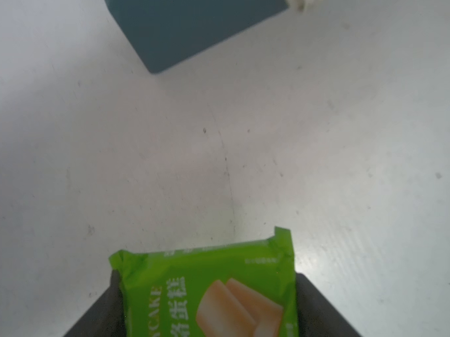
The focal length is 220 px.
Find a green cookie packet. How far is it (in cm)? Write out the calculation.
Pixel: (252, 278)
Edge pixels: (123, 306), (295, 280)
Apparent span = √((295 - 123)² + (306 - 280)²) = 174 px
Real span ≈ 5.7 cm
Distance from the camera = focal length × real span / apparent span = 220 × 5.7 / 174 = 7.2 cm
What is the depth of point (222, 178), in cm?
14.7
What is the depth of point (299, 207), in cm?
14.5
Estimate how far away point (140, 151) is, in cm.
15.1
